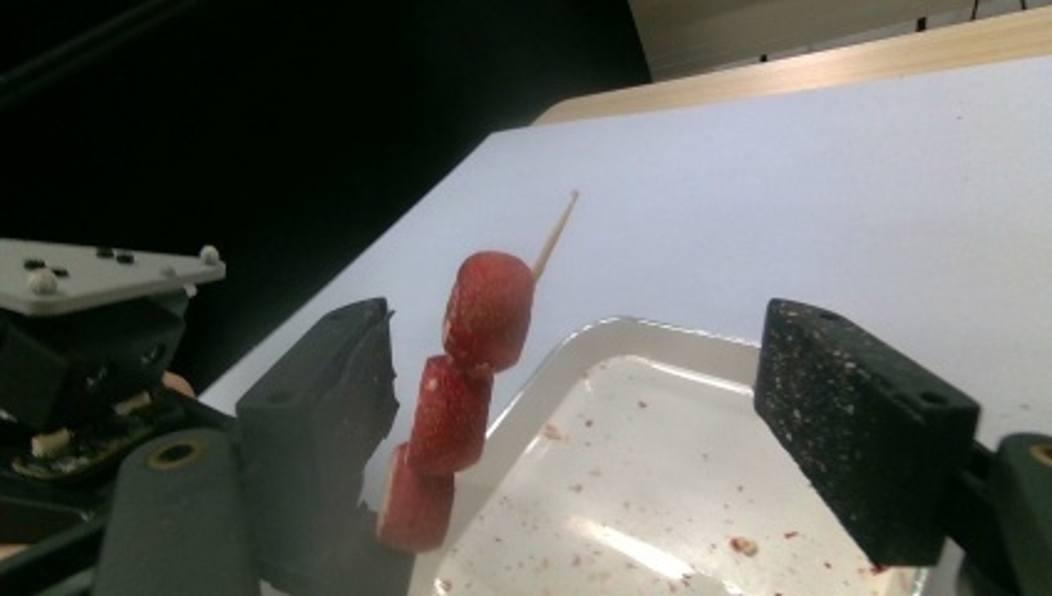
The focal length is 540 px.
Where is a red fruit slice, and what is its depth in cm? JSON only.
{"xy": [450, 415], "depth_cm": 12.3}
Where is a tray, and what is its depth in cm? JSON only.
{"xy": [633, 492], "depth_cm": 19.3}
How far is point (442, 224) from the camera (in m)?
0.479
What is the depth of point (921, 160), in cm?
25.1
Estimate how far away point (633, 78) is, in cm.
129.4
